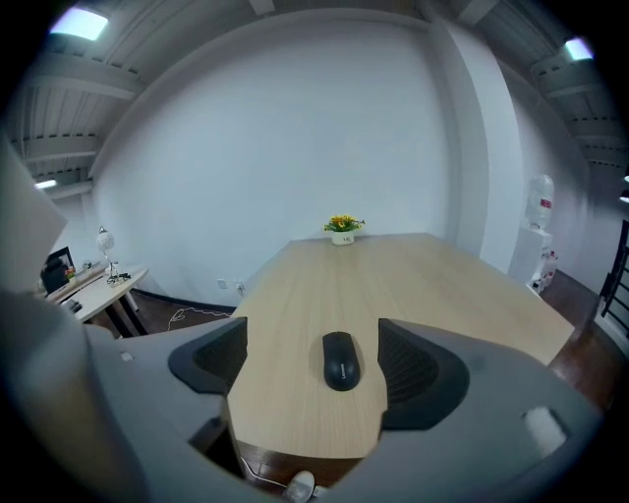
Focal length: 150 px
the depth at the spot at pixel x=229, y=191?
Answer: about 91.2 centimetres
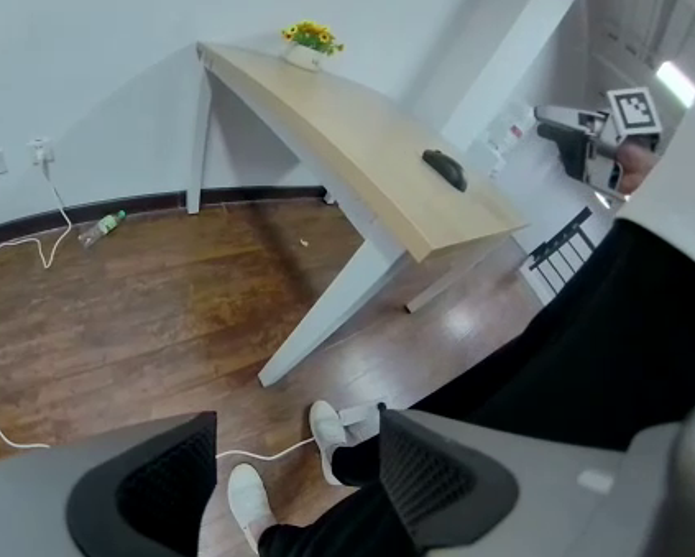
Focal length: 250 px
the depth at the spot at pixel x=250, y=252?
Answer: about 106.5 centimetres
